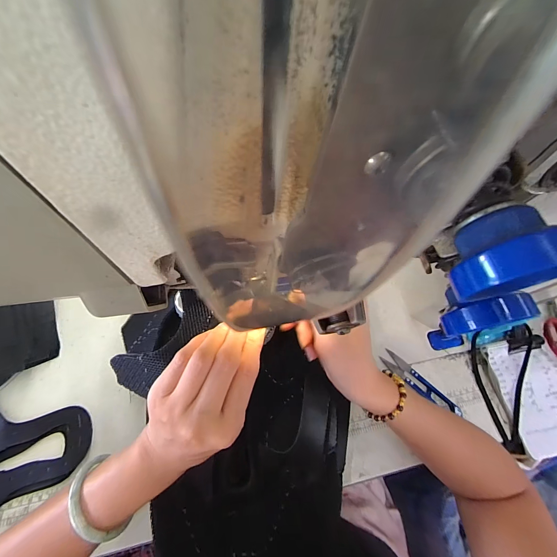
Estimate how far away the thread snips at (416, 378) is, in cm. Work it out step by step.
Edges: (381, 357), (460, 416)
Real size ≈ 13.5 cm
Apparent size = sqrt((460 - 381)^2 + (416 - 357)^2) = 99 px
Focal length ≈ 290 px
Distance = focal length * real size / apparent size = 290 * 13.5 / 99 = 39.5 cm
